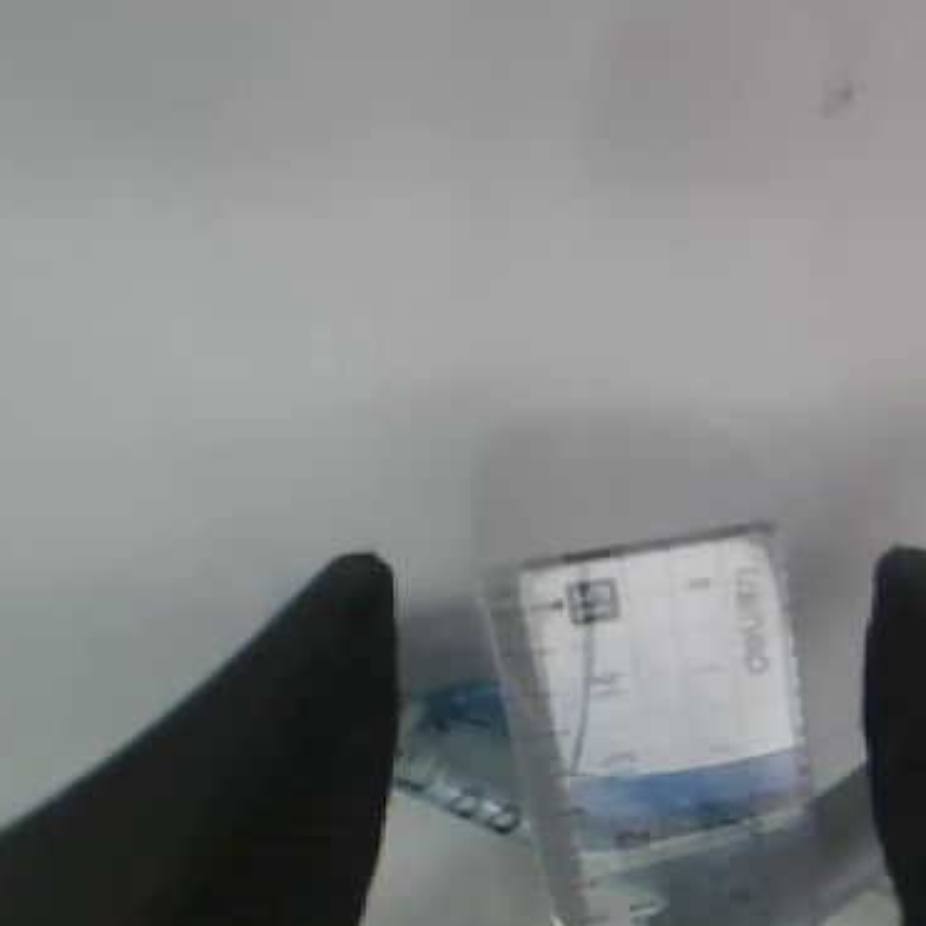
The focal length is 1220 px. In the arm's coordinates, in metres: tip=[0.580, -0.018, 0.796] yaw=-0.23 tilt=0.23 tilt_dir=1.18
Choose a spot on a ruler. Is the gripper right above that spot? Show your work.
Ruler: at (645, 655)
Where the gripper would land: (633, 641)
Gap right in the image ≈ 0.001 m
Gap up in the image ≈ -0.001 m
Image right, in the arm's axes = (cos(yaw), sin(yaw)) = (cos(-0.23), sin(-0.23)) = (0.974, -0.228)
Image up, in the arm's axes = (-sin(yaw), cos(yaw)) = (0.228, 0.974)
Move = gap right * image right + gap up * image up = 0.001 * (0.974, -0.228) + (-0.001) * (0.228, 0.974) = (0.001, -0.001) m
Target = tip + move = (0.580, -0.018) + (0.001, -0.001) = (0.581, -0.019) m
Distance to move = sqrt(0.001^2 + (-0.001)^2) = 0.001 m
Lined up (within 0.02 m)? 0.001 < 0.02, so yes
